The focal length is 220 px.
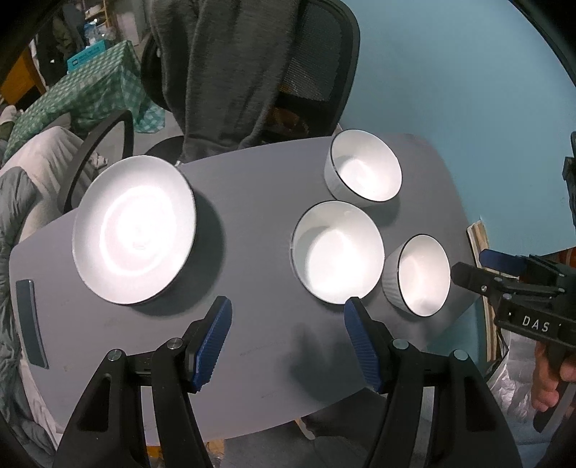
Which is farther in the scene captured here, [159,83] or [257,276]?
[159,83]

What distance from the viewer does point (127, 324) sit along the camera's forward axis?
0.20 meters

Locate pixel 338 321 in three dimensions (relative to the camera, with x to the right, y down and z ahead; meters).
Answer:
(0.064, 0.097, 0.252)

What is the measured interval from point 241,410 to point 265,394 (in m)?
0.04

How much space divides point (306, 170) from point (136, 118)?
1.21 metres

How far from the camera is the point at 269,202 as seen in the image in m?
0.26

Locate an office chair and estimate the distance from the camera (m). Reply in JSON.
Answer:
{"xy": [324, 65], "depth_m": 0.262}

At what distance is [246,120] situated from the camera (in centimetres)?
39.1

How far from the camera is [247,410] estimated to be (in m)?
0.21

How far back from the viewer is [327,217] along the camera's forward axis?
0.24m

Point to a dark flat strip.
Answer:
(31, 320)

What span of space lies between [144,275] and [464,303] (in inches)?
20.17

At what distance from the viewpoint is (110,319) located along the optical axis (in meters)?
0.20

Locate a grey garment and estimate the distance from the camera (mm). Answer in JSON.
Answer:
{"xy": [223, 72], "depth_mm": 299}

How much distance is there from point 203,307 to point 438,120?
1.767 feet

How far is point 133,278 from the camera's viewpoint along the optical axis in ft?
0.67

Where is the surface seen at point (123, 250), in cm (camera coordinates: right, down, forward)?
(-19.3, 1.0, 20.9)

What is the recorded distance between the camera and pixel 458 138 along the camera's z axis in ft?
0.99

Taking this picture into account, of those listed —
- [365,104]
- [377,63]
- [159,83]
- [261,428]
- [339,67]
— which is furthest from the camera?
[365,104]

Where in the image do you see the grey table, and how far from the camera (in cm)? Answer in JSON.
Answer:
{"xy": [252, 252], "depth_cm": 24.8}
